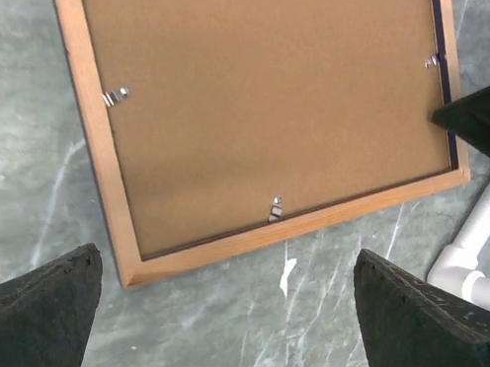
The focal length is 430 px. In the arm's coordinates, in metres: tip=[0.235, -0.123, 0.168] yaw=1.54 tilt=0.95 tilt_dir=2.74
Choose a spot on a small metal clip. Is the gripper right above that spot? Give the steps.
Small metal clip: at (114, 98)
Where the gripper would land: (133, 225)
Offset right in the picture ~ -0.013 m
Offset up in the picture ~ 0.084 m
Picture right, in the arm's axes = (cos(yaw), sin(yaw)) = (cos(1.54), sin(1.54)) = (0.031, 1.000)
Picture up, in the arm's axes = (-sin(yaw), cos(yaw)) = (-1.000, 0.031)
Move = offset right * picture right + offset up * picture up = -0.013 * (0.031, 1.000) + 0.084 * (-1.000, 0.031) = (-0.084, -0.010) m
Goal = tip + move = (0.235, -0.123) + (-0.084, -0.010) = (0.151, -0.133) m
Distance to move = sqrt((-0.084)**2 + (-0.010)**2) = 0.085 m
Lined up (within 0.02 m)? 0.085 >= 0.02, so no
